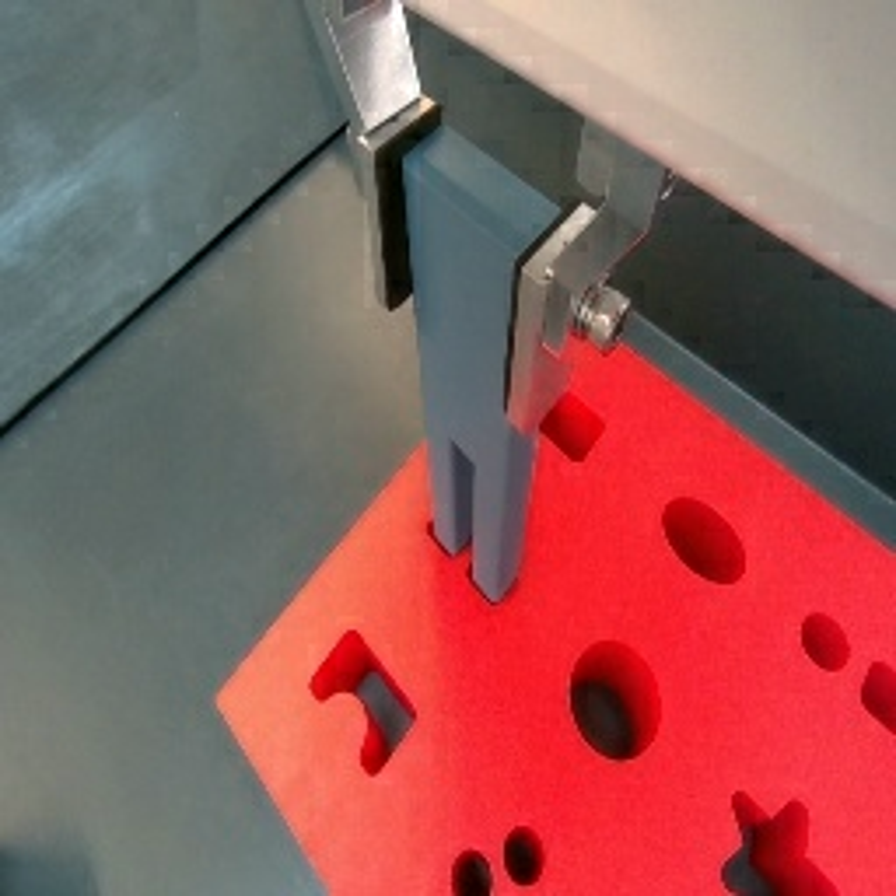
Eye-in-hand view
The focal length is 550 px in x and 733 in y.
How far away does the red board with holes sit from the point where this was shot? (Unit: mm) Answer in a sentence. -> I'd say 216 mm.
